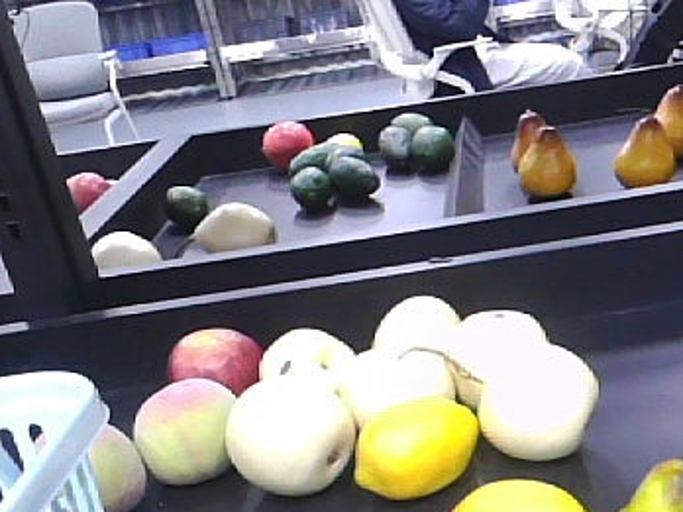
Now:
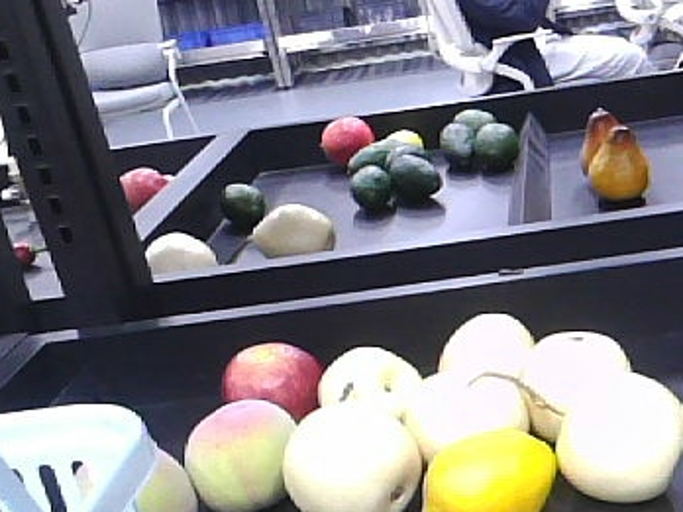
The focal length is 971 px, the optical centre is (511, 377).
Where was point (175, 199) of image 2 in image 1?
[119, 200]
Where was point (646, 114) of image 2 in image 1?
[577, 116]
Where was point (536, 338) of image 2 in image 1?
[462, 316]
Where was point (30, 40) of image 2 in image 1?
out of view
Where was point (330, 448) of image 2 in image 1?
[270, 418]
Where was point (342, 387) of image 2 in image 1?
[281, 365]
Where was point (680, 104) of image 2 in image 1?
[608, 106]
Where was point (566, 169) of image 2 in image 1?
[499, 168]
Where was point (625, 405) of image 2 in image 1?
[540, 372]
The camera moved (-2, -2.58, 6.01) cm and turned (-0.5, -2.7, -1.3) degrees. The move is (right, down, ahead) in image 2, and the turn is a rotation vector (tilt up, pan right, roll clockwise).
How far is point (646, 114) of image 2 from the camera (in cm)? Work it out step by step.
In image 1: (577, 116)
Lens distortion: small
Without the rotation = (577, 116) rotated by (0.5, 2.7, 1.3) degrees = (629, 108)
Shift in x = 629 - 646 = -17 px
Pixels from centre = 629 - 511 = 118 px
Depth = (focal length * move right - pixels from centre * move ahead) / shift = (971 * (-2) - 118 * 6.01) / (-17) = (-1942 - 709.18) / (-17) = -2651.18 / (-17) = 156.0 cm
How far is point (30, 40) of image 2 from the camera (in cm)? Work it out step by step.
In image 1: out of view, so can't triangulate
Depth ~ 75.8 cm
